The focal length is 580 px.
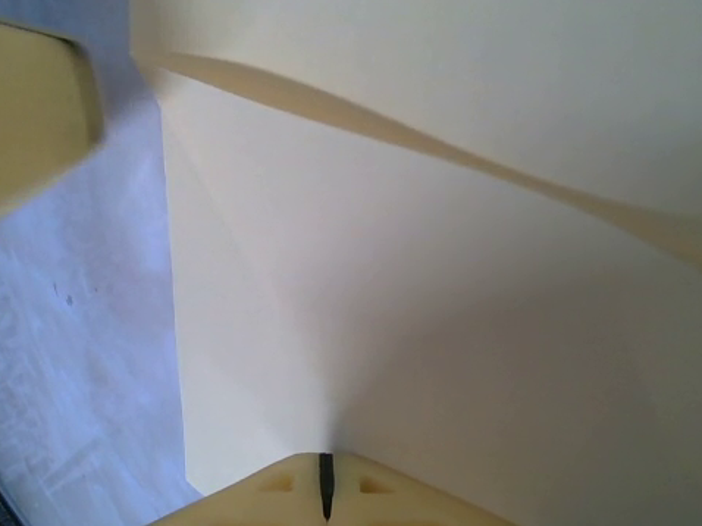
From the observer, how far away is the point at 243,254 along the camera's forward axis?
0.312 ft

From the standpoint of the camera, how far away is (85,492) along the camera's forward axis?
21.1 cm

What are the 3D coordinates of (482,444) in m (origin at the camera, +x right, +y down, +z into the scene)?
(0.016, 0.022, 0.071)

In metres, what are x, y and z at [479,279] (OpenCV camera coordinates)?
(0.014, 0.002, 0.065)

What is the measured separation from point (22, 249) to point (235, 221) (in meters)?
0.120

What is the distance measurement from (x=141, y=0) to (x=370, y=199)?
2.22 inches

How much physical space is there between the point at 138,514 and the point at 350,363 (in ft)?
0.422

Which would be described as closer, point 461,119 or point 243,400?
point 461,119

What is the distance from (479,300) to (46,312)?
16.1 cm

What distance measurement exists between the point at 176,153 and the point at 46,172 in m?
0.031

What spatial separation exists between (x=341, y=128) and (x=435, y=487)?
0.163 ft

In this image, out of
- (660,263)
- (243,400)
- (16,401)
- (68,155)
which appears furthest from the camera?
(16,401)

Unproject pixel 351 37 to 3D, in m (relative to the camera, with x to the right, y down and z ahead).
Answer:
(0.000, -0.026, 0.067)

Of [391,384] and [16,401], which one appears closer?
[391,384]

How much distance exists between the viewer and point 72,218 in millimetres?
142

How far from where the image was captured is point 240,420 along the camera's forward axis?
112 mm

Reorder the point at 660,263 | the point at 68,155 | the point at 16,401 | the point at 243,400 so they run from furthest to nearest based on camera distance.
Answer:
the point at 16,401, the point at 243,400, the point at 68,155, the point at 660,263

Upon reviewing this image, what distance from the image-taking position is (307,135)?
0.253 feet

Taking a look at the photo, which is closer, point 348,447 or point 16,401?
point 348,447

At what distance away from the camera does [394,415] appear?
8.1cm

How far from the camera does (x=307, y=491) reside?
0.077 metres

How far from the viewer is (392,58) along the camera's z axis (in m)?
0.064

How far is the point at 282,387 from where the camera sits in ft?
0.322
